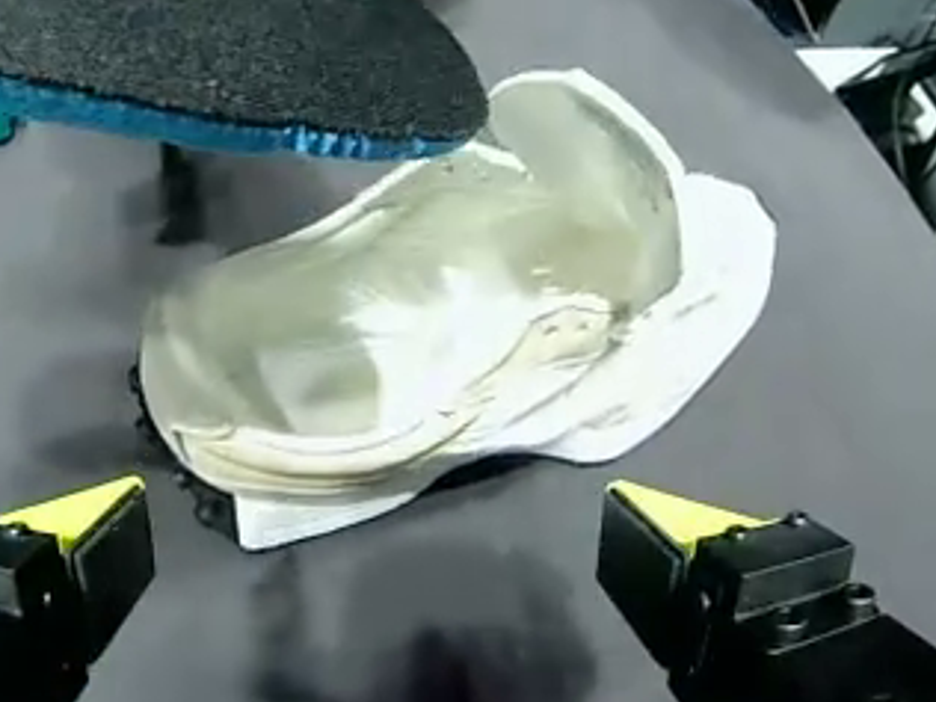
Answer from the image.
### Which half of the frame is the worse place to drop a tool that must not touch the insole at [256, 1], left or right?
Left.

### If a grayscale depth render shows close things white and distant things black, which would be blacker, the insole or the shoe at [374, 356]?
The shoe.

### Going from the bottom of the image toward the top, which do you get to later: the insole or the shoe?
The insole.

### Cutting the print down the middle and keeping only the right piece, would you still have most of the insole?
No.

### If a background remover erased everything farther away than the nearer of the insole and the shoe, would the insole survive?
Yes.

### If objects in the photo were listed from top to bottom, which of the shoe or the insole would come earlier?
The insole.

